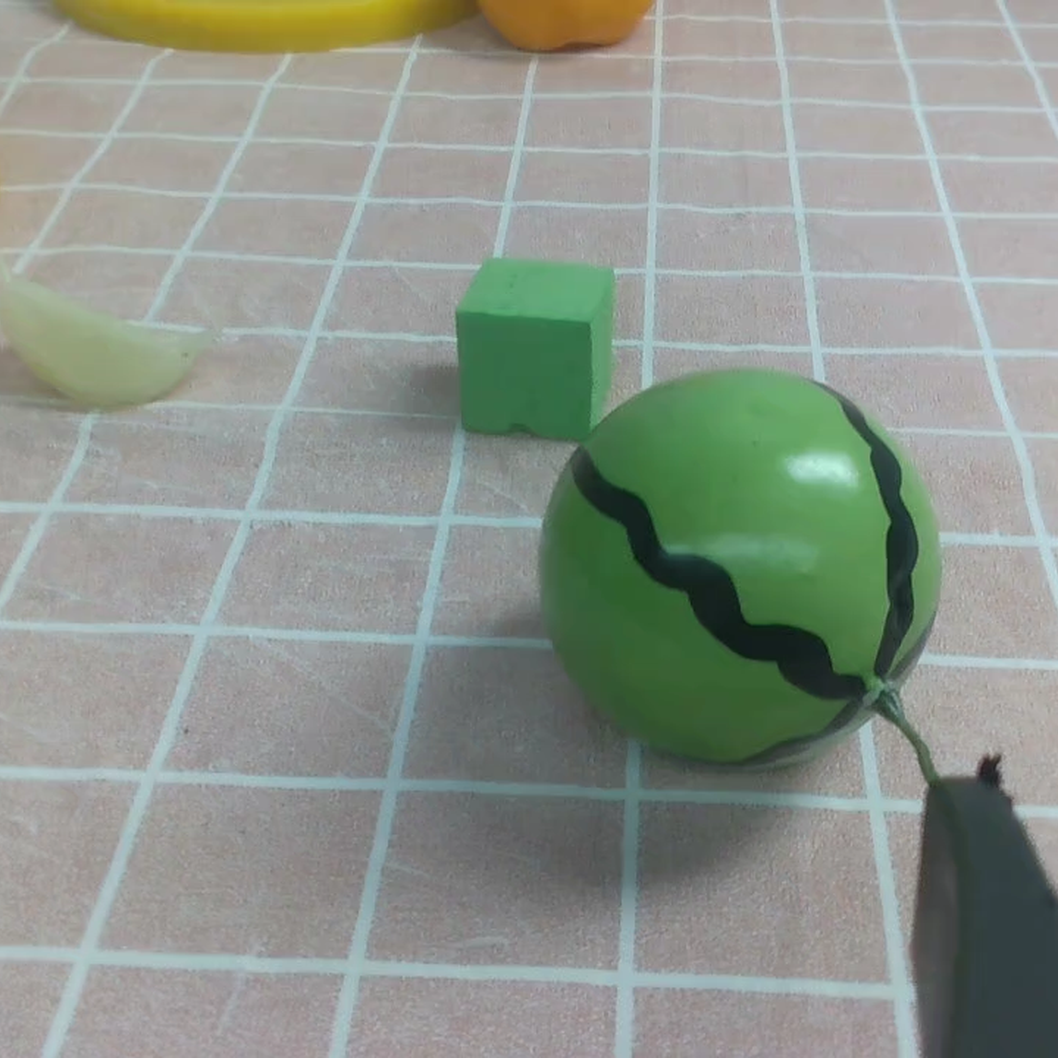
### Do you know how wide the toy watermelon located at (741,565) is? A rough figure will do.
3 inches.

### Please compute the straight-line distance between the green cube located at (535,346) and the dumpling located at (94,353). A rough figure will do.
5 inches.

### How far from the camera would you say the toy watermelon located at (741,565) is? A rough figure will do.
9 inches.

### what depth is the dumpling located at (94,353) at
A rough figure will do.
14 inches.

